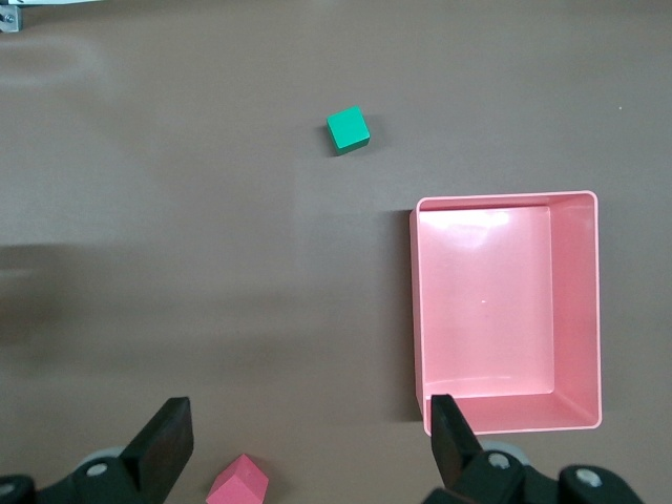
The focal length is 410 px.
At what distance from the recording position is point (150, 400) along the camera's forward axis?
2.098 ft

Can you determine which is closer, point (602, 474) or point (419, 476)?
point (602, 474)

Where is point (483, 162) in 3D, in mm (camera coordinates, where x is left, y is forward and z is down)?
(-224, 626, -141)

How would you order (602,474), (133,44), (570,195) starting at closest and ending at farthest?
1. (602,474)
2. (570,195)
3. (133,44)

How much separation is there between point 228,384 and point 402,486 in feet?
1.061

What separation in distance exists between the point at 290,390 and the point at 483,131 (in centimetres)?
50.3

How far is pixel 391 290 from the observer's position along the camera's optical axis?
635mm

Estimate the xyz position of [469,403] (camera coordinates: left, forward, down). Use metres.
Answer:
(-0.203, 0.626, 0.232)

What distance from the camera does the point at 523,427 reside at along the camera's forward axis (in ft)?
1.810

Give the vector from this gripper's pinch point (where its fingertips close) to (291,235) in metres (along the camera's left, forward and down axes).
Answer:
(0.062, 0.467, -0.087)

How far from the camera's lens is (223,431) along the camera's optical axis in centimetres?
64.2

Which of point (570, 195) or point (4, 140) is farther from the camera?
point (4, 140)

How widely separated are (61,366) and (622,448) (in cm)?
90.4

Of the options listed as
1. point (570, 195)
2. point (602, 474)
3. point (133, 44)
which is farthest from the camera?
point (133, 44)

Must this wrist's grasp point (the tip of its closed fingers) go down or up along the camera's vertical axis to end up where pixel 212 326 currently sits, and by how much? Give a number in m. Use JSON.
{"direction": "down", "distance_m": 0.054}

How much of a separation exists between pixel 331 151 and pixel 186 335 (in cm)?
36.5

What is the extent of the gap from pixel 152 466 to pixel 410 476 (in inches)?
24.70

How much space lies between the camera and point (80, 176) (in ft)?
2.049

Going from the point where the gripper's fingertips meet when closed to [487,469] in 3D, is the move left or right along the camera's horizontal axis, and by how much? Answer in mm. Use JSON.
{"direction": "right", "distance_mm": 48}

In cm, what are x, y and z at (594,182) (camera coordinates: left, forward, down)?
(-39.9, 62.7, -11.1)

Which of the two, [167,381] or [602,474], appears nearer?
[602,474]

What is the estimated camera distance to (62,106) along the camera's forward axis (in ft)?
2.034

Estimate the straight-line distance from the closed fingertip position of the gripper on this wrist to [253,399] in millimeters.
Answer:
521

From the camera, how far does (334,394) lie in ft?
2.103

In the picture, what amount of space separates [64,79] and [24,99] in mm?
69

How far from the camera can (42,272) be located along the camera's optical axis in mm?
630

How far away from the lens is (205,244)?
2.068 ft
